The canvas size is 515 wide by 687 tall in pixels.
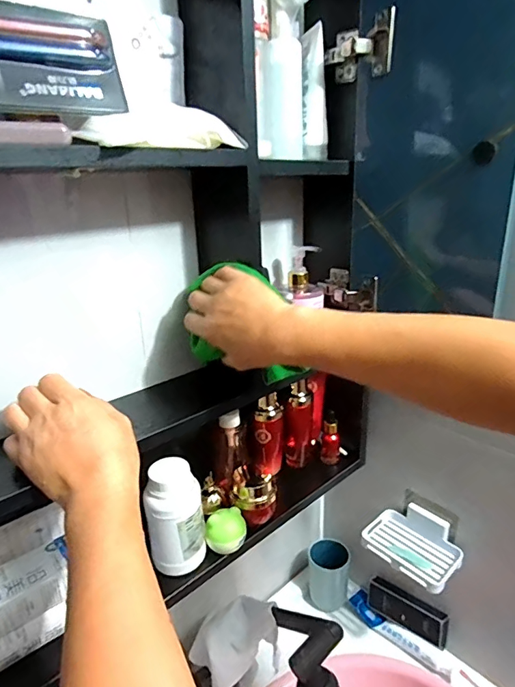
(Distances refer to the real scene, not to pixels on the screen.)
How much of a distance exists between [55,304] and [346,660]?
2.201 ft

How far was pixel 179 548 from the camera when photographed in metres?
0.476

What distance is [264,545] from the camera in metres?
0.828

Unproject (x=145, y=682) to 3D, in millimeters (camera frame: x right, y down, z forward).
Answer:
(-62, 187, 243)

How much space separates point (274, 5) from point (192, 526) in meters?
0.589

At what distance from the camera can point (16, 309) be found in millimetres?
416

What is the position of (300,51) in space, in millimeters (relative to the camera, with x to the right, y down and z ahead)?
(50, -340, 512)

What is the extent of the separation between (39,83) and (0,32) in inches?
1.56

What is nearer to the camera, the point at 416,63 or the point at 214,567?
the point at 214,567

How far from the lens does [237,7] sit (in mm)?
396

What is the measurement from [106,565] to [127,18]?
45.9 cm

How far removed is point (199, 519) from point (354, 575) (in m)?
0.532

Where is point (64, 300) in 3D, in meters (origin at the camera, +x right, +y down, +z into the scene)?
(-0.195, -0.043, 0.445)

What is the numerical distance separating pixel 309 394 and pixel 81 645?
0.424 metres

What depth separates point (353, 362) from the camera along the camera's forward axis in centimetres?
36.5

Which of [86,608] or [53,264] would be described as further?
[53,264]

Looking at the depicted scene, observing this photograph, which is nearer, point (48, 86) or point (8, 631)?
point (48, 86)

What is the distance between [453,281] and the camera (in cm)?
65.8

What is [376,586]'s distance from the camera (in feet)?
2.552

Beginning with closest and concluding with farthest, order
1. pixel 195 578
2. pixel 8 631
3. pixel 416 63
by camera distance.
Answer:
pixel 8 631 → pixel 195 578 → pixel 416 63

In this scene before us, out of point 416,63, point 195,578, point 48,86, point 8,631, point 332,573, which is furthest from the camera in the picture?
point 332,573

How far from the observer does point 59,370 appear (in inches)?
18.10

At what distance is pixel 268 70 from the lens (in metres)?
0.497
